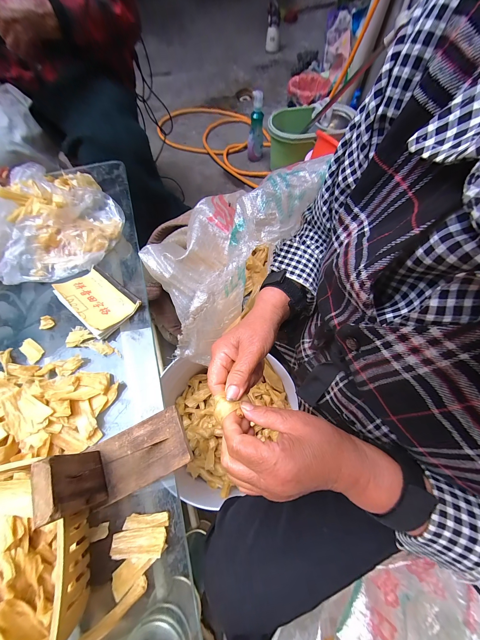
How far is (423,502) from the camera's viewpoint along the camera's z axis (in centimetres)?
17.8

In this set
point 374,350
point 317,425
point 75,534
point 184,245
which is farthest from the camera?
point 184,245

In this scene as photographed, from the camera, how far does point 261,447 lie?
183 mm

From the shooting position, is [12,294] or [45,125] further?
[45,125]

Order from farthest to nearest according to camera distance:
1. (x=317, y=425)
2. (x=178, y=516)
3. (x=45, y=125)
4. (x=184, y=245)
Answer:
(x=45, y=125)
(x=184, y=245)
(x=178, y=516)
(x=317, y=425)

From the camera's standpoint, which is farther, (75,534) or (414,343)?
(75,534)

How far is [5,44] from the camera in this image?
0.61m

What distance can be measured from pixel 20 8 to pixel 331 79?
1544mm

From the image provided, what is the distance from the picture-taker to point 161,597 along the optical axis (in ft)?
1.04

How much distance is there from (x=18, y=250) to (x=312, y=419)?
58.2 centimetres

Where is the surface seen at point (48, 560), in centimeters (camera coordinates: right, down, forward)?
(-20.3, 25.4, 23.7)

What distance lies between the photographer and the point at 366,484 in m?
0.19

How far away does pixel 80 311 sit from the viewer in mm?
388

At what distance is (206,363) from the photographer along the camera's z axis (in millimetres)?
457

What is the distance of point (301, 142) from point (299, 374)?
123.4cm

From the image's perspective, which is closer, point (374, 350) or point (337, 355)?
point (374, 350)

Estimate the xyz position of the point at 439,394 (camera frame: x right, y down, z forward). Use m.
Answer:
(0.137, 0.051, 0.153)

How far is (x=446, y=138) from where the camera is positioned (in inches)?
5.30

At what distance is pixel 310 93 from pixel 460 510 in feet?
5.82

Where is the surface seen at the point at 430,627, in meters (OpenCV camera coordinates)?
(0.305, 0.492, 0.358)

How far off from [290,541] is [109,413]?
0.30m

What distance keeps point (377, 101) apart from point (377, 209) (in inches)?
3.12

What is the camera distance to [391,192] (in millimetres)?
180
